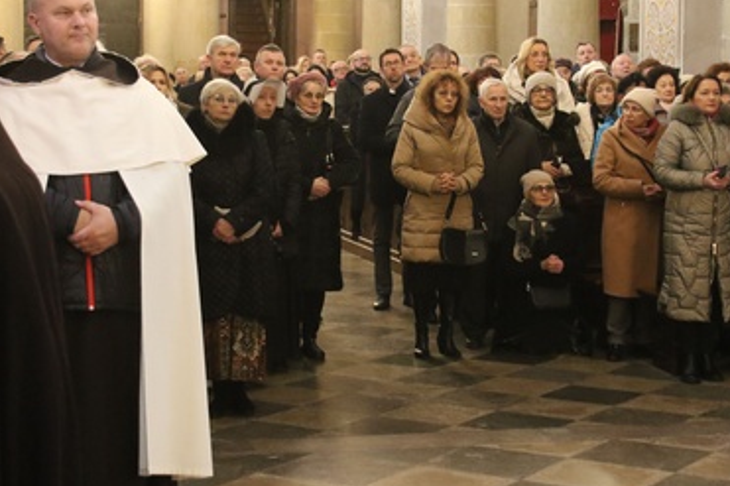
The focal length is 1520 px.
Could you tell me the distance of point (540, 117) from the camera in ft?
28.9

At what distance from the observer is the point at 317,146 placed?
27.9 feet

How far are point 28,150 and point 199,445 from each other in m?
0.99

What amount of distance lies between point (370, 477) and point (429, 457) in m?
0.39

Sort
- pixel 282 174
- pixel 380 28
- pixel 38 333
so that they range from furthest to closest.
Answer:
pixel 380 28
pixel 282 174
pixel 38 333

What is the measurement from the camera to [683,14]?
1135 centimetres

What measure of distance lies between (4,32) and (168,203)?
18.3m

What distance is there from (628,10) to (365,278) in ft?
40.8

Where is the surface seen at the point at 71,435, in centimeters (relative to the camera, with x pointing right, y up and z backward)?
(-76, -50, -392)

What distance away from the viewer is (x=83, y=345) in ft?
14.3

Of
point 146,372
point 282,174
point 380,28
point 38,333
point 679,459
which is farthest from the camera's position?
point 380,28

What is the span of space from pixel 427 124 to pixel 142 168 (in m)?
3.86

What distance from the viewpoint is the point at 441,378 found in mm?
7853

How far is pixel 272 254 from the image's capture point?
291 inches

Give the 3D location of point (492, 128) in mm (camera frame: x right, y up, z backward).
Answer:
(716, 640, -8488)

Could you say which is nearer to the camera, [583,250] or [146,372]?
[146,372]

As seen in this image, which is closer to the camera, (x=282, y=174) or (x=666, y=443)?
(x=666, y=443)

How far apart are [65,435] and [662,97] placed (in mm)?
5911

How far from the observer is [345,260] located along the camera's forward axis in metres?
12.7

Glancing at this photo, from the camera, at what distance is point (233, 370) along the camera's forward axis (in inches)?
270

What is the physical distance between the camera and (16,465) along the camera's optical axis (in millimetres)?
3705

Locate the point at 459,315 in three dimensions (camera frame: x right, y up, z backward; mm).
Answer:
(540, -416, -8695)

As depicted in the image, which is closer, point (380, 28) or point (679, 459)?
point (679, 459)
